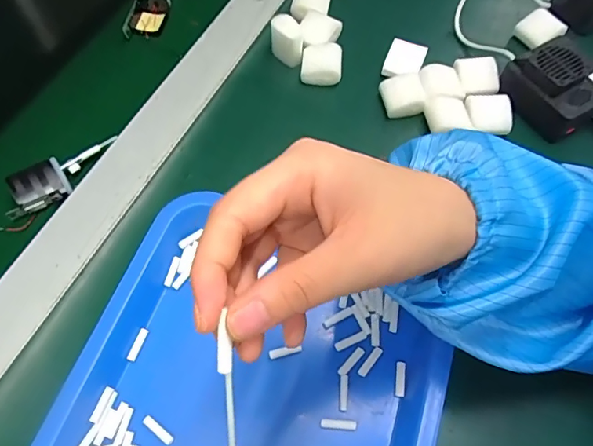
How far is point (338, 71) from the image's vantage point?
447 millimetres

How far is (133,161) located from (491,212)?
0.999 ft

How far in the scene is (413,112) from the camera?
43.3 centimetres

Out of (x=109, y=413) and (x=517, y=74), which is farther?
(x=517, y=74)

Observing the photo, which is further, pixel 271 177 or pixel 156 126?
pixel 156 126

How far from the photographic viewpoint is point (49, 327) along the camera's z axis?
338 millimetres

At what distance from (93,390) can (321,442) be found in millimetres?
151

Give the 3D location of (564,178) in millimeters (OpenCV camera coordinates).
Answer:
(123, -20, 223)

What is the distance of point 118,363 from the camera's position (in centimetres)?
32.0

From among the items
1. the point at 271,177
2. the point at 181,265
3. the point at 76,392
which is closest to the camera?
the point at 271,177

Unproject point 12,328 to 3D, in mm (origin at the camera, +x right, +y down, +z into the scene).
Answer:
(-203, 75, 340)

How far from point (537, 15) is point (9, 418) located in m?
0.561

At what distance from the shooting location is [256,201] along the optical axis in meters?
0.173

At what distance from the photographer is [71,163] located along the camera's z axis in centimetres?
40.5

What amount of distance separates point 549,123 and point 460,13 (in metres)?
0.160

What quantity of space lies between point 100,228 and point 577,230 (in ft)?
1.063

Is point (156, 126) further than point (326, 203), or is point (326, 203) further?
point (156, 126)

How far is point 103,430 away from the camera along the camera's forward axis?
11.86 inches

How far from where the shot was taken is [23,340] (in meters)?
0.333

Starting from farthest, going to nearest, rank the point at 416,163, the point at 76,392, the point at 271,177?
the point at 76,392 → the point at 416,163 → the point at 271,177

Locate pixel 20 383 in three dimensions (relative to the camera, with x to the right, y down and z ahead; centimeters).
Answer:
(-18.7, 10.9, 32.2)

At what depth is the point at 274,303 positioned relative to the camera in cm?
16.7

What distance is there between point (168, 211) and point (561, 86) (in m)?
0.334
